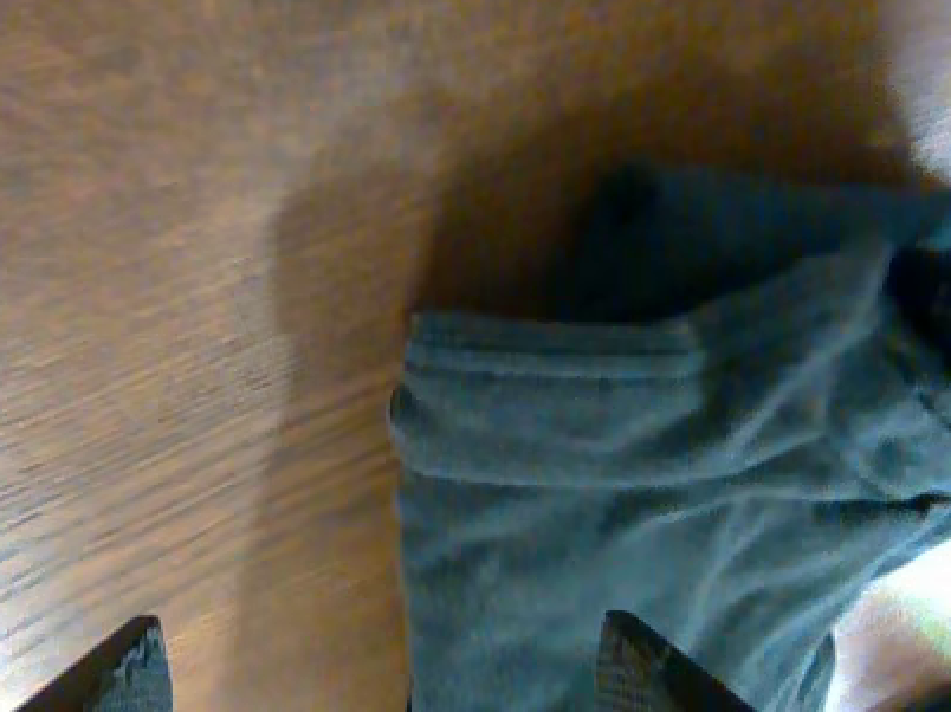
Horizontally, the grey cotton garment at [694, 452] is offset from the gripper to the right.
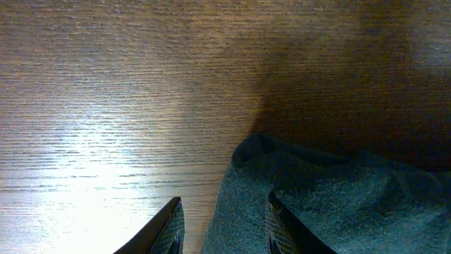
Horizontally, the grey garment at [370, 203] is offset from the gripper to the right.
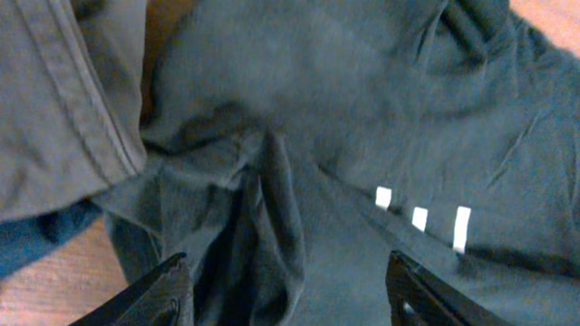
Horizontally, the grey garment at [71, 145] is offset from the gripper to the left.
